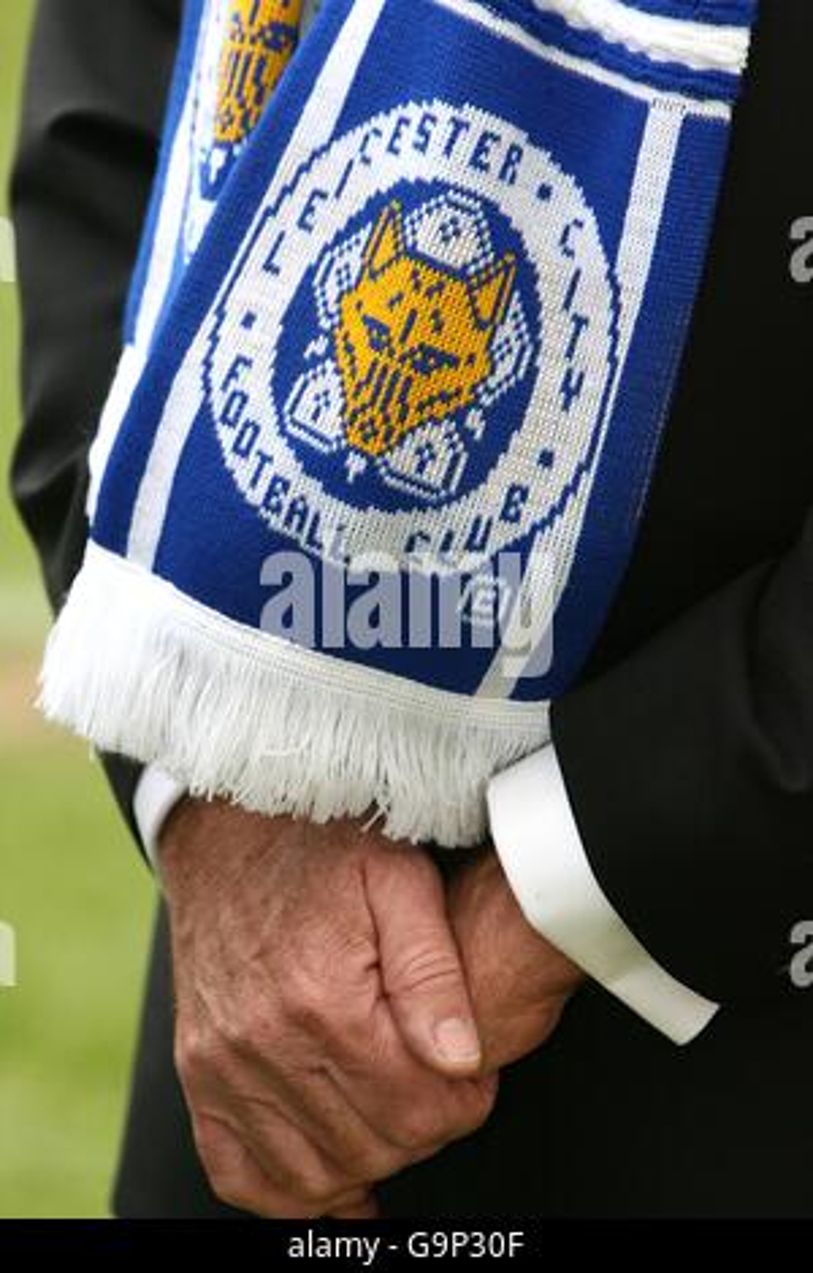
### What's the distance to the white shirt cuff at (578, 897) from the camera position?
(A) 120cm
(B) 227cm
(A)

